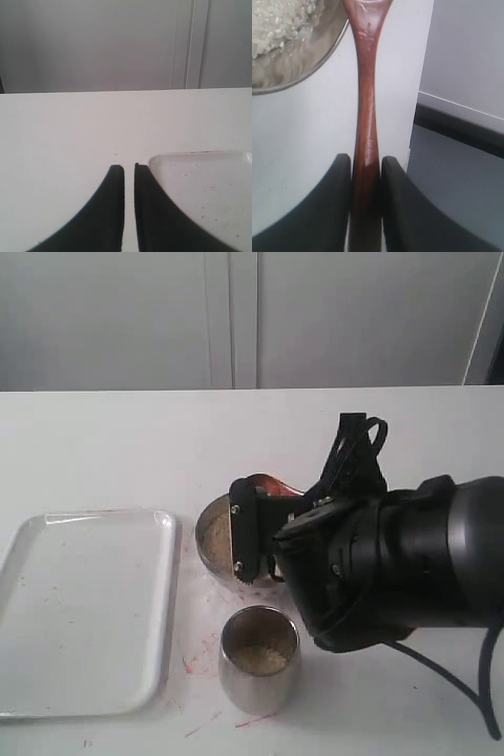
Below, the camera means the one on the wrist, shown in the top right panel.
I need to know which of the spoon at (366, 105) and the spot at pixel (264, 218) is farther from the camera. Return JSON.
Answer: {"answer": "spot at pixel (264, 218)"}
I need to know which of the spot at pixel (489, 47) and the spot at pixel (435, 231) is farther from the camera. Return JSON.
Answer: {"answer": "spot at pixel (489, 47)"}
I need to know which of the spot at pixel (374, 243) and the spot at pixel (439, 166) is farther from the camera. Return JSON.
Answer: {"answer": "spot at pixel (439, 166)"}
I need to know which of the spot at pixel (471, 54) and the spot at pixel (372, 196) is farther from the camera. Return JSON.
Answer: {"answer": "spot at pixel (471, 54)"}
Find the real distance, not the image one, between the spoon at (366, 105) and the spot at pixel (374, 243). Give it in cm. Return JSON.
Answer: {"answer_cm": 5.5}
